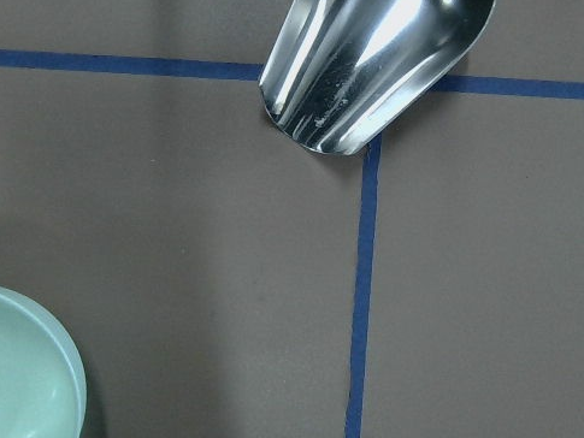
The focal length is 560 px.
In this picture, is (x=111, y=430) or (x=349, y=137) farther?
(x=111, y=430)

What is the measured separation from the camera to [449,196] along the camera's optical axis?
1.119ft

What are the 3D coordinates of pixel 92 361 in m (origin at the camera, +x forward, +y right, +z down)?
(0.353, -0.127, 0.091)

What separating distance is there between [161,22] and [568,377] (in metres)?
0.33

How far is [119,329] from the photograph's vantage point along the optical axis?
350mm

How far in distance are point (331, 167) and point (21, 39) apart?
201 millimetres

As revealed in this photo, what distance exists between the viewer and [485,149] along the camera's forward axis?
0.34 m

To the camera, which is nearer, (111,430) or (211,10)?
(211,10)

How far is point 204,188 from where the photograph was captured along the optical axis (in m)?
0.34

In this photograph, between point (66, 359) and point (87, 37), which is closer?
point (66, 359)

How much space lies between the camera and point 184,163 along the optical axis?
33.8cm

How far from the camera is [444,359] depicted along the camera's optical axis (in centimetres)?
35.2

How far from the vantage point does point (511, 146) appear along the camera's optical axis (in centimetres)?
33.8

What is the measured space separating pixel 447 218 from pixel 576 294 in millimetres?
94

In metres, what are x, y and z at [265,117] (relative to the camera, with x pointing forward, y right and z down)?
(0.336, -0.016, -0.062)

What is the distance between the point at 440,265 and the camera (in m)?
0.35

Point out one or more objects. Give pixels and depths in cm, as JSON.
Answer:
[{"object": "metal scoop", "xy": [382, 36], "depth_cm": 31.0}]

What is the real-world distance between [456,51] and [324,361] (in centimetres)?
20.0
